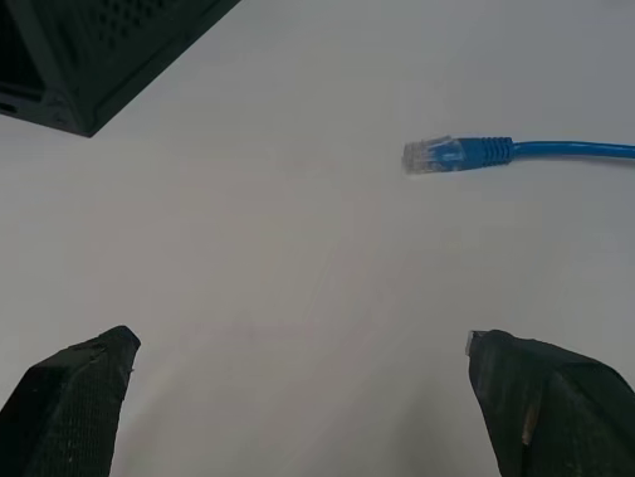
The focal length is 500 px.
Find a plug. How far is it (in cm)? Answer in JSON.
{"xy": [439, 154], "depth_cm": 20.0}
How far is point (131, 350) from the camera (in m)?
0.103
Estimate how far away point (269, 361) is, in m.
0.157
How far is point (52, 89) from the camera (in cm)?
22.7
